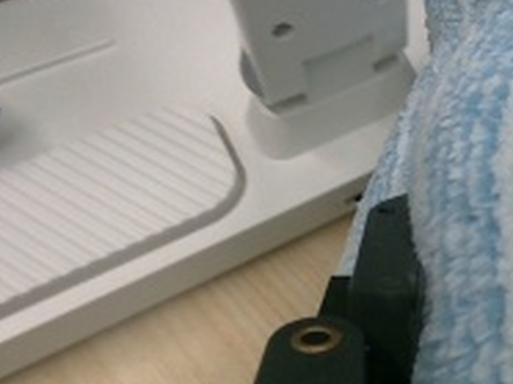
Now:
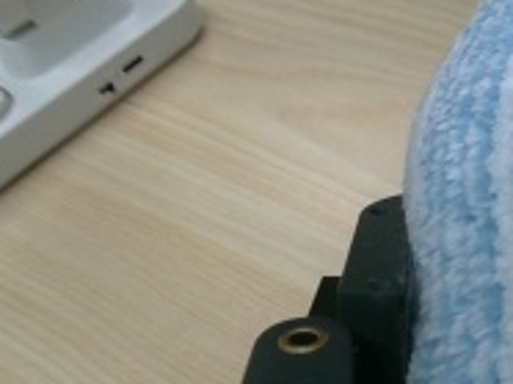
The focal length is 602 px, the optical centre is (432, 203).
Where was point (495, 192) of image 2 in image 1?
moved
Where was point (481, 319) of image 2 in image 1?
moved
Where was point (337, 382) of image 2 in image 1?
on the gripper
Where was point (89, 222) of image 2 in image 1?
hidden
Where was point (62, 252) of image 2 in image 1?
hidden
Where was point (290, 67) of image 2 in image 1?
out of view
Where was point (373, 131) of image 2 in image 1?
out of view
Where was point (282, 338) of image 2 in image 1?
on the gripper
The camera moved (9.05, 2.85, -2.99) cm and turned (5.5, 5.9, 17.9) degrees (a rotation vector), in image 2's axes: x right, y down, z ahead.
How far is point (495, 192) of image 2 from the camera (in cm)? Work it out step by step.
Same point in image 1: it moved, so can't triangulate
Depth by eye ≈ 8.1 cm
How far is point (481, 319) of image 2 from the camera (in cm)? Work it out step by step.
Same point in image 1: it moved, so can't triangulate
Depth by eye ≈ 7.0 cm
